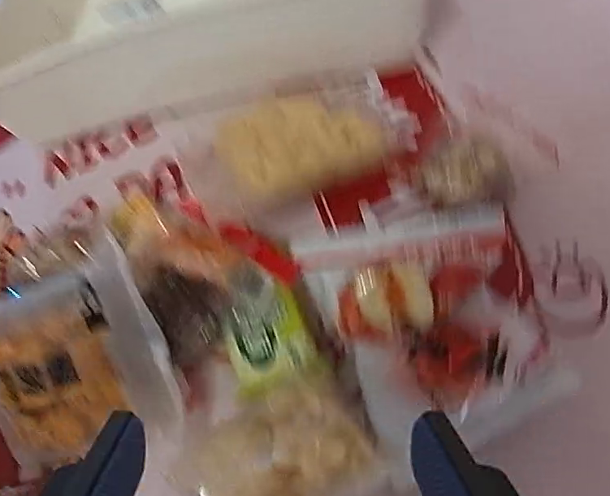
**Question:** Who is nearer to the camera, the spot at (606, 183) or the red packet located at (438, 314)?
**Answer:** The red packet located at (438, 314)

